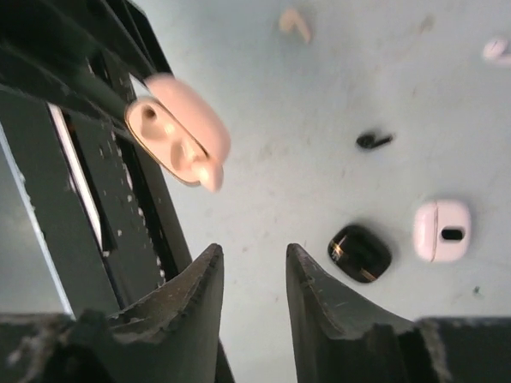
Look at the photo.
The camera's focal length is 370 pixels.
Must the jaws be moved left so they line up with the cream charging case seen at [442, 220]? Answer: no
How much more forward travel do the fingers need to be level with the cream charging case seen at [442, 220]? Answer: 4.1 inches
